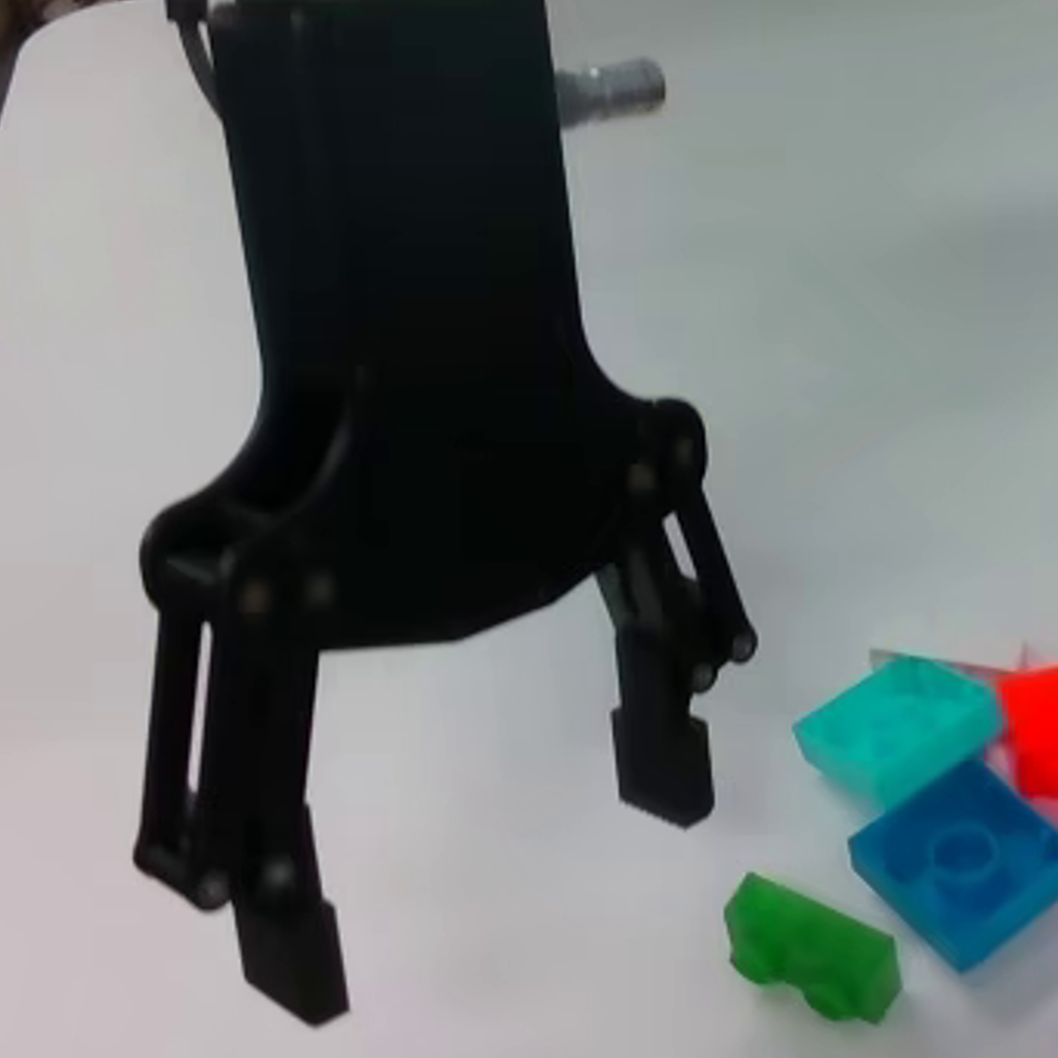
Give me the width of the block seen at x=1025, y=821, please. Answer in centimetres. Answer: 3.3 centimetres
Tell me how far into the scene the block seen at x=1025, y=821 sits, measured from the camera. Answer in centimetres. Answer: 36.1 centimetres
